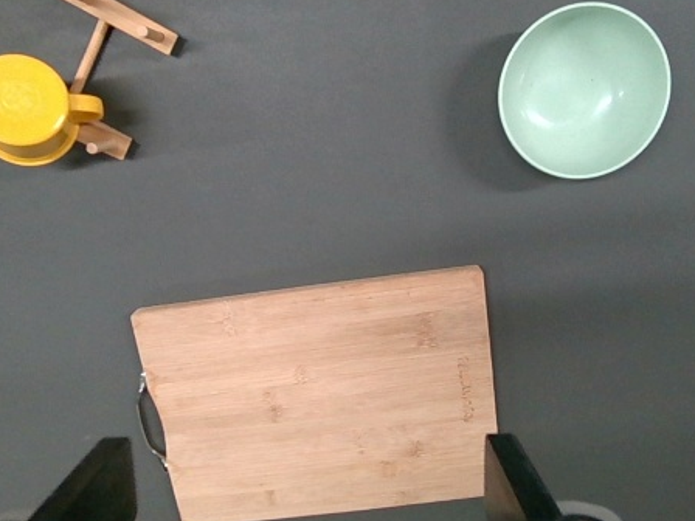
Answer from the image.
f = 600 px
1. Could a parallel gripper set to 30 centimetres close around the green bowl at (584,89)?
Yes
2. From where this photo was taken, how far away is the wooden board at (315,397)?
Roughly 58.2 centimetres
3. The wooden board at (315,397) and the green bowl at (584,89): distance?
Roughly 37.2 centimetres
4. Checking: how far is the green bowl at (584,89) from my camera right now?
Roughly 51.3 centimetres
